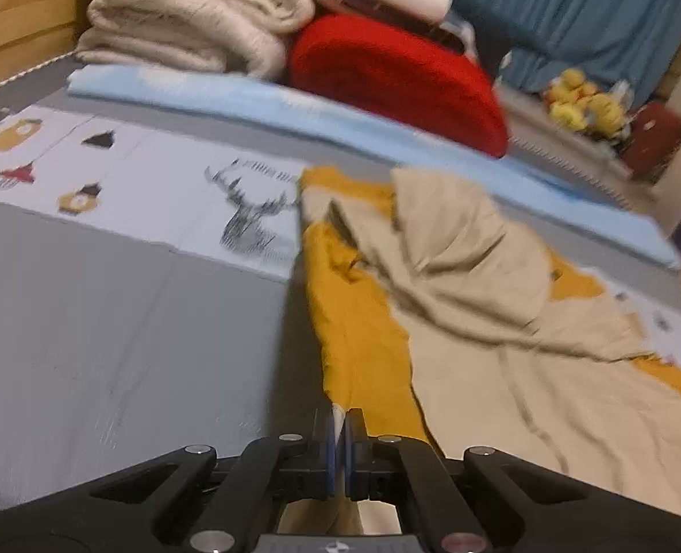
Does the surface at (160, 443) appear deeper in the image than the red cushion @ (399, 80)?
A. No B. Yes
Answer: A
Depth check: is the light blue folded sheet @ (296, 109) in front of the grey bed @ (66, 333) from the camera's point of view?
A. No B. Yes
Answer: A
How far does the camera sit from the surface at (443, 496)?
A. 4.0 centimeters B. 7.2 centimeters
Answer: B
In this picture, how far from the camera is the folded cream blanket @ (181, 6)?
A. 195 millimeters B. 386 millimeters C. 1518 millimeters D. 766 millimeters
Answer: D
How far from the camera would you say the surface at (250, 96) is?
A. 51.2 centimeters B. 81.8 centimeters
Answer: B
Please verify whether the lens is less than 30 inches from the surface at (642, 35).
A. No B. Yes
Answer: A
